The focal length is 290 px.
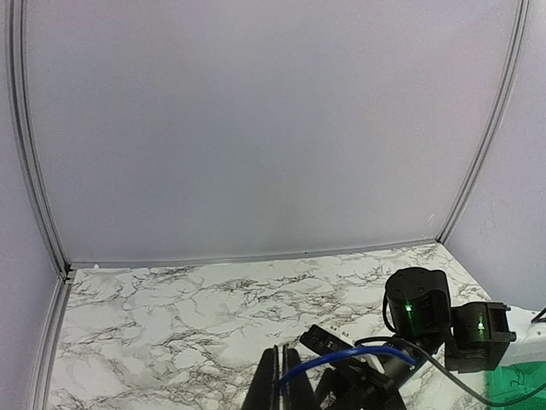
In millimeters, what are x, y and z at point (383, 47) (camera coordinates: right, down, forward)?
(221, -343, 513)

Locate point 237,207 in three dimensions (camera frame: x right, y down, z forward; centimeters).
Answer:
(-9.1, -0.6, 63.8)

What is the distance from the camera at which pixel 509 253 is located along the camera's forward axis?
677 mm

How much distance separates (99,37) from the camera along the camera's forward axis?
14.36 inches

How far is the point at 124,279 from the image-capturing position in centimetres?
57.5

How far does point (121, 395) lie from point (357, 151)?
687mm

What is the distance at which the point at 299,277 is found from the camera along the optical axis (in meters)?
0.682

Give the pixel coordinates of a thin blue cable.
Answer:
(348,353)

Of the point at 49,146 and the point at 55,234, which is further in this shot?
the point at 55,234

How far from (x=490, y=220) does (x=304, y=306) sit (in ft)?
2.174

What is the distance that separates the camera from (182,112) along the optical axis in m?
0.490

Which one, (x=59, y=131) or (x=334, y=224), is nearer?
(x=59, y=131)

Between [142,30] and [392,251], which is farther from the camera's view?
[392,251]

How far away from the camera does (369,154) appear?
0.656 metres

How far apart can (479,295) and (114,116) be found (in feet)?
3.357

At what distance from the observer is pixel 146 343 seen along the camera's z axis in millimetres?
459

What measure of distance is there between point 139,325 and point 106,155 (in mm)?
338

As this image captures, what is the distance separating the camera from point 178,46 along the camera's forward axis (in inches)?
16.55
